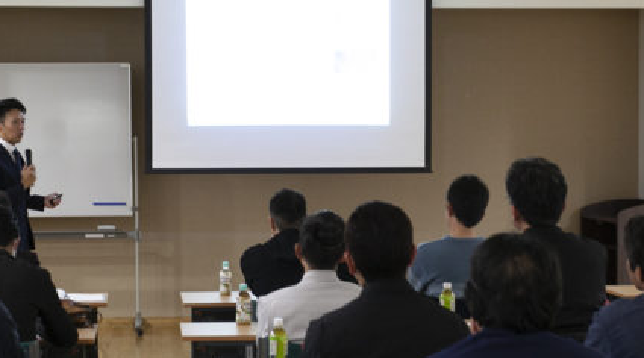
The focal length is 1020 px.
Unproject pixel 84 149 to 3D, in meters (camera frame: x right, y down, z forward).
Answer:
(-1.90, -0.24, 8.08)

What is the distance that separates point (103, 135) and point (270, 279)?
145 inches

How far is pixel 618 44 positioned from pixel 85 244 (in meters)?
4.89

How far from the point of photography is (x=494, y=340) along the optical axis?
2.09m

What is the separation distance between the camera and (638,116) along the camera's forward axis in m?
9.03

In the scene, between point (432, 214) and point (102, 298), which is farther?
point (432, 214)

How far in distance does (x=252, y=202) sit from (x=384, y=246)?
5.71 meters

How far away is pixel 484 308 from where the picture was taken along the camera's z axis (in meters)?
2.19

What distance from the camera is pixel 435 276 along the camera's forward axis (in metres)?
4.59

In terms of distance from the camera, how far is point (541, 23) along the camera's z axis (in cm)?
886

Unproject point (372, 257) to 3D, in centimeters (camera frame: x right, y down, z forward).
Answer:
(15, 23, 298)

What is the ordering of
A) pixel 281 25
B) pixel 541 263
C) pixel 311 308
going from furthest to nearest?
pixel 281 25
pixel 311 308
pixel 541 263

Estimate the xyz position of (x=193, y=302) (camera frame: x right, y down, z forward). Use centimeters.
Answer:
(-66, 63, 520)

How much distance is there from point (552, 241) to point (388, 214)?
48.5 inches

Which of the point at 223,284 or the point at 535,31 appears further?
the point at 535,31

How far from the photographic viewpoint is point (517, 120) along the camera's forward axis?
29.1 ft

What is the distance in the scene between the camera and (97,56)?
836 centimetres

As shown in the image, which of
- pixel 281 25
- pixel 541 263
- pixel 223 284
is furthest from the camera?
pixel 281 25

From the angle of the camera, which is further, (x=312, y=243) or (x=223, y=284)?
(x=223, y=284)

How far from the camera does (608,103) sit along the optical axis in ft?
29.4

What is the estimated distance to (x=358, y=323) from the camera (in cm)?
282

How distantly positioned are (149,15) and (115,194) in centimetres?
148

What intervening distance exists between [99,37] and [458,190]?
4516mm
